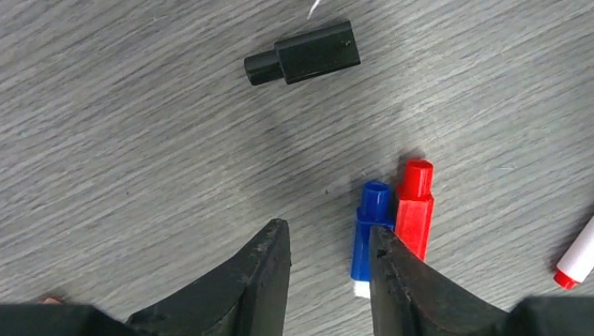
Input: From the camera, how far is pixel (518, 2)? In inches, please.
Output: 5.3 in
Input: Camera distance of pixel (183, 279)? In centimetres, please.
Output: 17.6 cm
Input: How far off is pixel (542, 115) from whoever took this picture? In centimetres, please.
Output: 14.5 cm
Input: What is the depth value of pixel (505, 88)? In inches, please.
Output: 5.6 in
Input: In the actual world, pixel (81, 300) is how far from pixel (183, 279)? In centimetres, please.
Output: 4.1 cm
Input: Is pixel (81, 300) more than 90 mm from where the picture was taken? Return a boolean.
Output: True
